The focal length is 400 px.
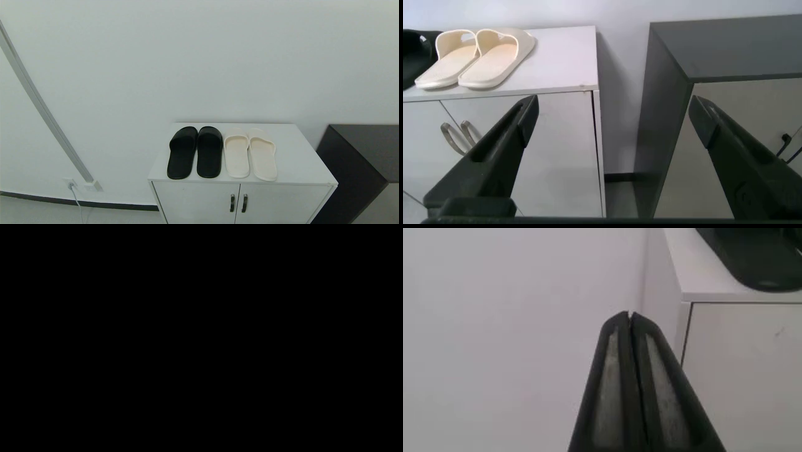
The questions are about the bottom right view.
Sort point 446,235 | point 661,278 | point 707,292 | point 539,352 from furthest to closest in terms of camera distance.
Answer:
point 539,352 → point 446,235 → point 661,278 → point 707,292

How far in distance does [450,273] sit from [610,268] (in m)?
0.23

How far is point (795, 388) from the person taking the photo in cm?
35.0

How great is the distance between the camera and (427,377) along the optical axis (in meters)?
0.68

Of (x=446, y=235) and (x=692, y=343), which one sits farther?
(x=446, y=235)

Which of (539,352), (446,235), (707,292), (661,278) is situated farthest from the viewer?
(539,352)

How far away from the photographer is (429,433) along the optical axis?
0.77 m

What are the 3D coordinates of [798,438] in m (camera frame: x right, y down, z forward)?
(0.196, 0.099, 0.396)

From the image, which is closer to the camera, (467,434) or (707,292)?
(707,292)

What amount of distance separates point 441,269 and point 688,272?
1.262 ft

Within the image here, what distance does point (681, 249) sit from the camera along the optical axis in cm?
33.8

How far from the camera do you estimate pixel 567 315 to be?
599mm

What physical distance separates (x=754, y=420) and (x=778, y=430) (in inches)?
1.34

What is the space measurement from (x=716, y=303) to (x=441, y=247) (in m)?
0.40

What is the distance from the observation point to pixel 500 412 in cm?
73.6

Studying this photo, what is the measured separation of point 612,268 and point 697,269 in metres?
0.26

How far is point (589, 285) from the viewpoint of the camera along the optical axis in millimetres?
568

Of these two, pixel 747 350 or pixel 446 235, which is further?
pixel 446 235

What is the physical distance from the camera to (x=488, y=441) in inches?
31.13

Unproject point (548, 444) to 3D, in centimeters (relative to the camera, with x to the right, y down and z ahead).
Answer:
(-11.2, 21.2, 79.9)

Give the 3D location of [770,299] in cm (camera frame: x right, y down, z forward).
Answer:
(12.3, -2.9, 28.9)

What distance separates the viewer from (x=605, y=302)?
1.921 feet

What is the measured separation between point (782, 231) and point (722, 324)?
11.3cm
